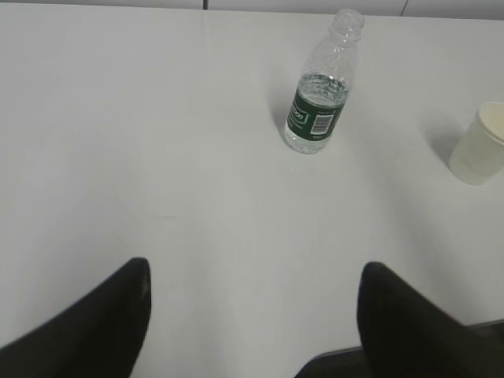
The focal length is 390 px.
gripper-frame offset to the bottle	Right: 73 mm, up: 14 mm, forward: 318 mm
distance from camera to the cup	460 mm
the cup left or right of hand	Right
